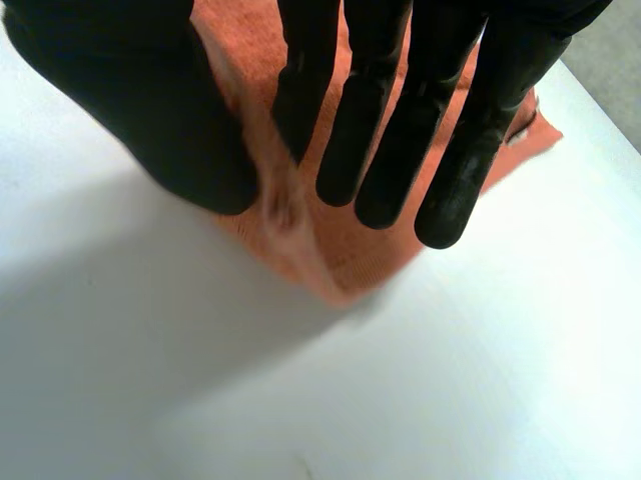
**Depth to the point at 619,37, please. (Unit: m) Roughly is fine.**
Estimated at 0.53 m.

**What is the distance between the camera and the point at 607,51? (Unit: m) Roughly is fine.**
The depth is 0.54 m.

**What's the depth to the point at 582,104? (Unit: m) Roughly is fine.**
Depth: 0.53 m.

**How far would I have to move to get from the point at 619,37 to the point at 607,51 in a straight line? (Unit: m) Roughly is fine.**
Just about 0.02 m.

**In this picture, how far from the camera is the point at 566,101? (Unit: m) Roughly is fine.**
Roughly 0.50 m from the viewpoint.

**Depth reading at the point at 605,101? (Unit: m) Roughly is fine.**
0.56 m, roughly.

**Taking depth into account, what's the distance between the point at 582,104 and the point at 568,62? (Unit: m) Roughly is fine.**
The distance is about 0.09 m.

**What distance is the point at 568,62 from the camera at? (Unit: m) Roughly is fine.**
Roughly 0.57 m from the viewpoint.

